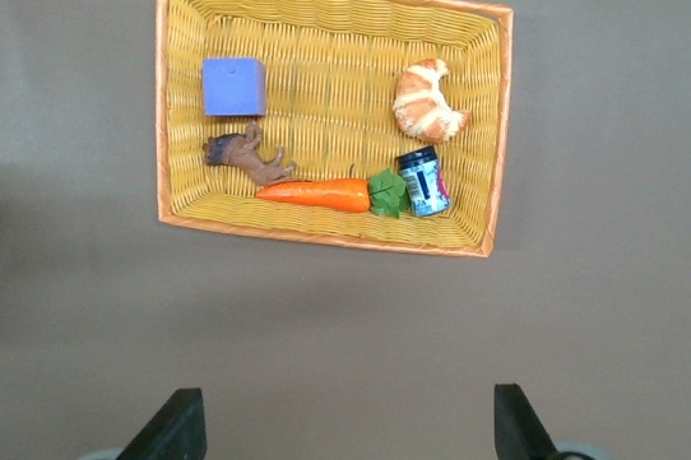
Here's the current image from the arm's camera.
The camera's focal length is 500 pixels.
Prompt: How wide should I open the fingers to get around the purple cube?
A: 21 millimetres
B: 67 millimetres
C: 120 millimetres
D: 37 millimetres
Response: B

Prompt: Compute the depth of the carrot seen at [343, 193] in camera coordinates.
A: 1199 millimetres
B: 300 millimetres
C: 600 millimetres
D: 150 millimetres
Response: C

